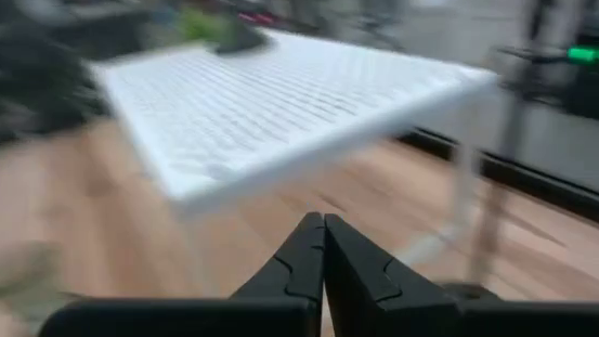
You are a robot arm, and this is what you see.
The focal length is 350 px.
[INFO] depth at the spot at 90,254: 32.0 cm
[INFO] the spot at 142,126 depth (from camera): 21.4 cm
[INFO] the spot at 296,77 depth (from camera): 27.3 cm
